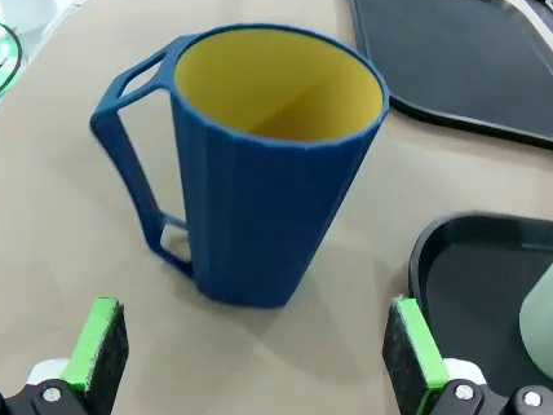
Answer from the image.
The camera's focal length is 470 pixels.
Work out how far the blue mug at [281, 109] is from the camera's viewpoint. It's 21.1 centimeters away.
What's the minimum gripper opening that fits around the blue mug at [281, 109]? It's about 9.8 centimeters across.
